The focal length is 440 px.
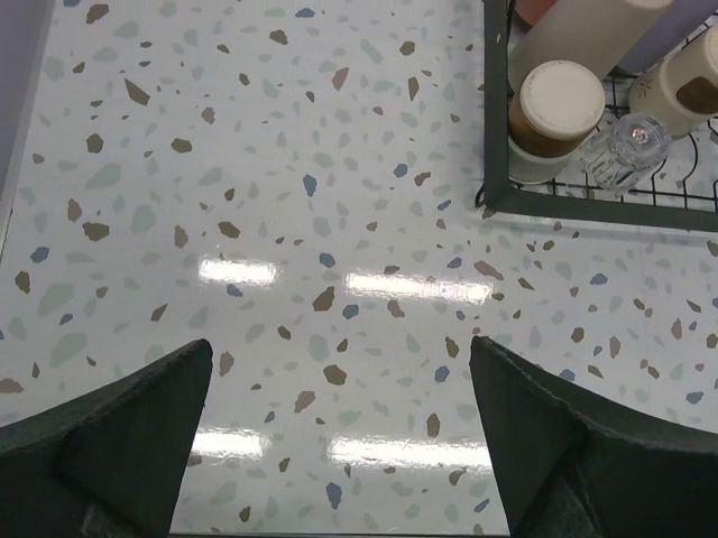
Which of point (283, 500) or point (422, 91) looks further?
point (422, 91)

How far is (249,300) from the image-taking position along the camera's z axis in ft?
1.266

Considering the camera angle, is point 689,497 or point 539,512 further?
point 539,512

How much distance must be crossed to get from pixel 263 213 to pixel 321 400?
6.92 inches

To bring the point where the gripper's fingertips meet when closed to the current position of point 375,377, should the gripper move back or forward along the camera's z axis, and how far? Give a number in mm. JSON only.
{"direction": "forward", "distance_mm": 240}

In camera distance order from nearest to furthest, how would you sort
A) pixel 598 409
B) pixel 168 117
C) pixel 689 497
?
1. pixel 689 497
2. pixel 598 409
3. pixel 168 117

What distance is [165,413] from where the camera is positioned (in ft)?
0.365

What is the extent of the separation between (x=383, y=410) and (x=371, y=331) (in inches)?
2.76

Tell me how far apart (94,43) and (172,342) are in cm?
29.3

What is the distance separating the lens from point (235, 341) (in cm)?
37.8

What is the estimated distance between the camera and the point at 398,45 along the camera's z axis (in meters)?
0.448

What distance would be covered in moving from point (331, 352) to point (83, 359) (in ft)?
0.678

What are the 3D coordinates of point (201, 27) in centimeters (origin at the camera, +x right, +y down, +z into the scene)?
(-16.2, -24.0, 42.5)

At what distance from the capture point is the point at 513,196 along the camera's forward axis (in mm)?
362

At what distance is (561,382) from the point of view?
0.331 feet

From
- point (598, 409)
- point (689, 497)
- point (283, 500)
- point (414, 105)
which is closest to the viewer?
point (689, 497)

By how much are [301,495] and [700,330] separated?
419 millimetres

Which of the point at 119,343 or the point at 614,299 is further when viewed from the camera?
the point at 614,299

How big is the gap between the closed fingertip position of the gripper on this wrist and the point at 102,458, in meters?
0.078

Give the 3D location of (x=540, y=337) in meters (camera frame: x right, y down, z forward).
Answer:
(0.165, 0.062, 0.414)

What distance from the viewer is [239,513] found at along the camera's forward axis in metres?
0.356

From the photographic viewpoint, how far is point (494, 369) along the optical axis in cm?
12.3

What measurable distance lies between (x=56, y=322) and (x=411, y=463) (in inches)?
12.77

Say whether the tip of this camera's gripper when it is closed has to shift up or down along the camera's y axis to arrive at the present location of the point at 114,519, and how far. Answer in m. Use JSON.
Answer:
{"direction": "down", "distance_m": 0.026}

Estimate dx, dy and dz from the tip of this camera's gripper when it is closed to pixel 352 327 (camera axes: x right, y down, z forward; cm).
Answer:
(-0.4, 2.5, 24.5)

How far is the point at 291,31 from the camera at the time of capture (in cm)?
43.5

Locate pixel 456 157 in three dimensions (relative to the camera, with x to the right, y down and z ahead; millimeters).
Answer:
(89, -114, 434)
